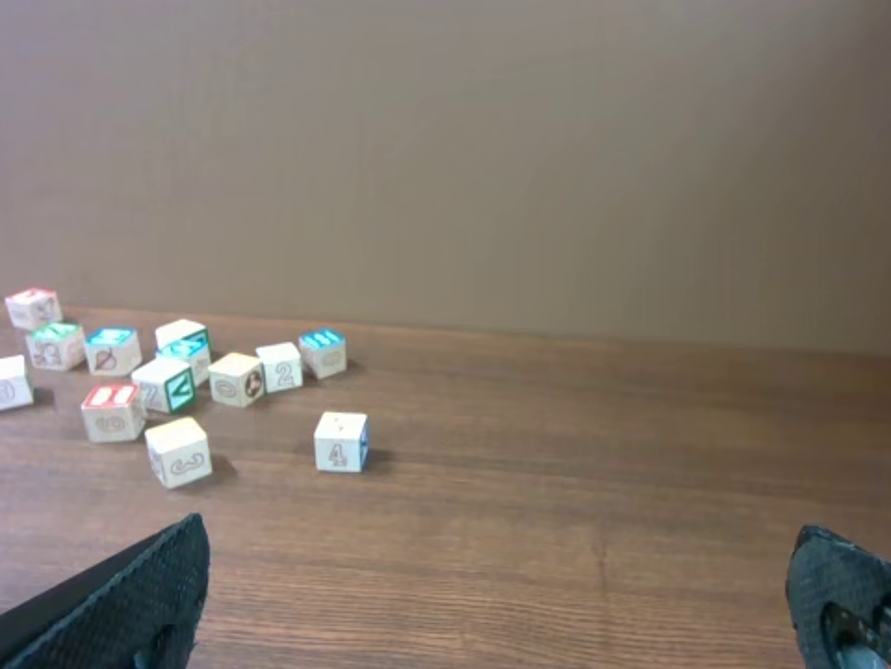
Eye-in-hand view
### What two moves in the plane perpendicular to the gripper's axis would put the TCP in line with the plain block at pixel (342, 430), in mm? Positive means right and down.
(-107, 156)

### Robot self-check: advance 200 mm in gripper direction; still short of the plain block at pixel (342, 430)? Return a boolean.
true

